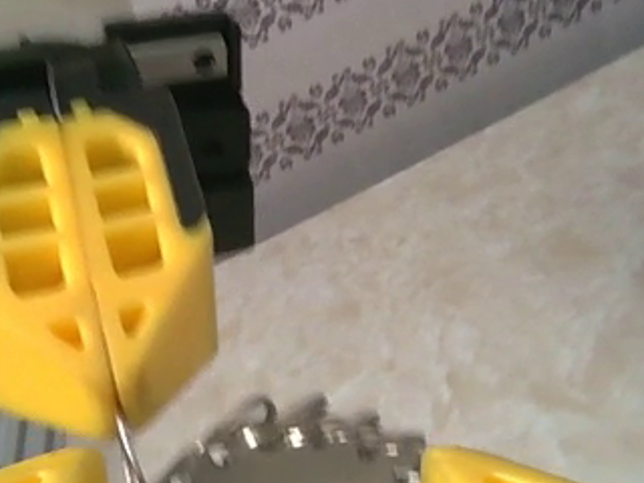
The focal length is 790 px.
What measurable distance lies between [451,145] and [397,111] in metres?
0.069

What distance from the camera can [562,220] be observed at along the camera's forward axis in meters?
0.639

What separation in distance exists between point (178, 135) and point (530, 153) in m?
0.608

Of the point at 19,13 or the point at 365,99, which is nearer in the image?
the point at 19,13

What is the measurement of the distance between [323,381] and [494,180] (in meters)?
0.252

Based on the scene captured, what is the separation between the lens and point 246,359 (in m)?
0.659

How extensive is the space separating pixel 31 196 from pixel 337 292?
536 mm

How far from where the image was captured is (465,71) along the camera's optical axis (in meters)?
0.821

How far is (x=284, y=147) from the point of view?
809 millimetres

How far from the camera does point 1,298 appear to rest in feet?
0.456

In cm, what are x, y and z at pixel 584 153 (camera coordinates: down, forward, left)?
(-7.7, 69.8, -22.5)

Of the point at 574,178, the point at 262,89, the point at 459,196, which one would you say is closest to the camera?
the point at 574,178

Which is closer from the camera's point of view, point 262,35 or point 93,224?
point 93,224

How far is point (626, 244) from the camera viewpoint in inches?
23.27

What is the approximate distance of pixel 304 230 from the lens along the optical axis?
780mm

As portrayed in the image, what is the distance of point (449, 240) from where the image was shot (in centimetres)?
67.8

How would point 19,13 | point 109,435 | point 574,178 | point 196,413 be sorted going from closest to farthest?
point 109,435 < point 19,13 < point 196,413 < point 574,178

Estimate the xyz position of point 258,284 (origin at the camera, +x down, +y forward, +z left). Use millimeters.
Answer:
(39, 738, 60)

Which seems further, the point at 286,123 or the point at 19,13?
the point at 286,123

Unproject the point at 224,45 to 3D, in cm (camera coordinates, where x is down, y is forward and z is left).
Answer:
(-5.1, 20.2, 2.5)

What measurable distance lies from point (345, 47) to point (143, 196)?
2.116ft

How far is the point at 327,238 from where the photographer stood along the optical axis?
2.479 feet

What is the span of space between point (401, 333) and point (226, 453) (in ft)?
1.546
